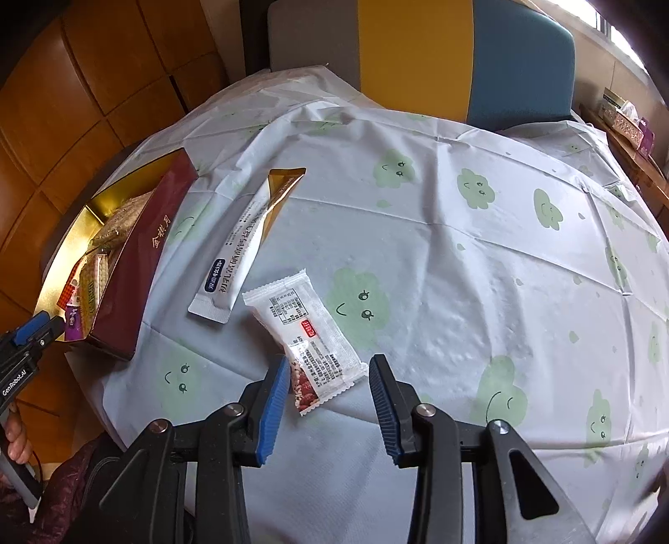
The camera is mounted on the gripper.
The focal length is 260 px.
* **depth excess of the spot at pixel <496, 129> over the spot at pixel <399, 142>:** 0.310 m
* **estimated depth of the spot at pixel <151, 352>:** 0.181 m
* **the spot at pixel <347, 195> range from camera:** 0.234 m
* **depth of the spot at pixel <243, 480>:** 0.128 m
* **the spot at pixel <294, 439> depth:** 0.140 m
